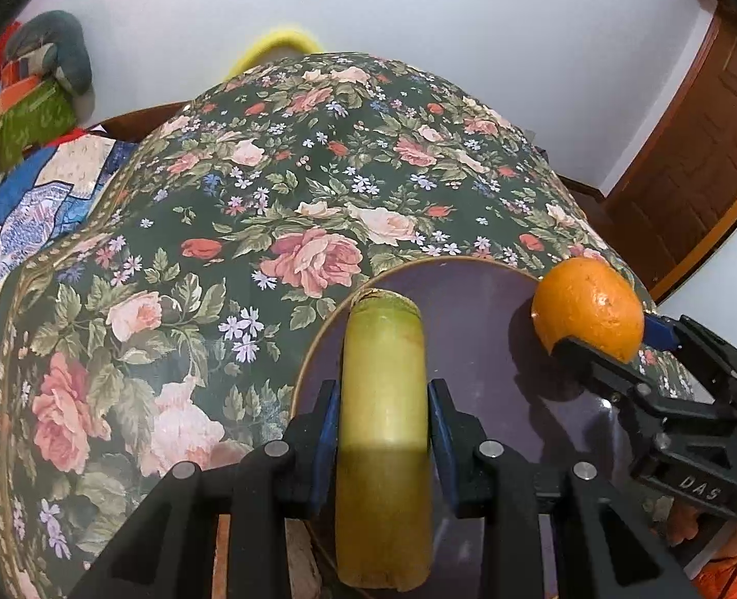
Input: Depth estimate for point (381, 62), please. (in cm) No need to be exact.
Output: Looks like 40 centimeters.
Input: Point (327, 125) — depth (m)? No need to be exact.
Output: I'd say 0.29 meters.
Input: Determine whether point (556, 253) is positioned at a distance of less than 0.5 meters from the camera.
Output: Yes
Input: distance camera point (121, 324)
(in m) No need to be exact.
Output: Close to 0.12 meters.
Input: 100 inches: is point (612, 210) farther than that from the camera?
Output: No
